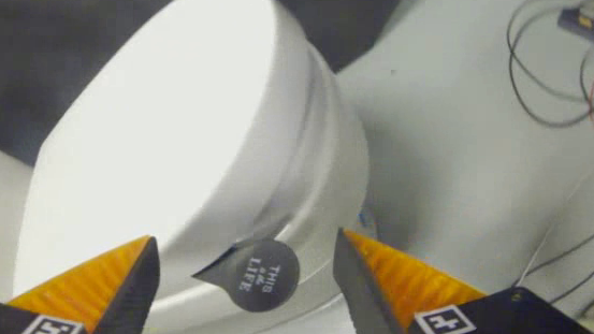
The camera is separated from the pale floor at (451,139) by 66 cm.
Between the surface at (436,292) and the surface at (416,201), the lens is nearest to the surface at (436,292).
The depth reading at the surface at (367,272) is 12 cm.
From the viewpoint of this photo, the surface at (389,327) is 9 cm away.
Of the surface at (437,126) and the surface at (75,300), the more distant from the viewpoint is the surface at (437,126).
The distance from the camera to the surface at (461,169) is 63 cm.
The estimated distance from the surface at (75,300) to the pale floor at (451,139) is 69 cm.
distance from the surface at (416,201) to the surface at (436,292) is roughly 58 cm
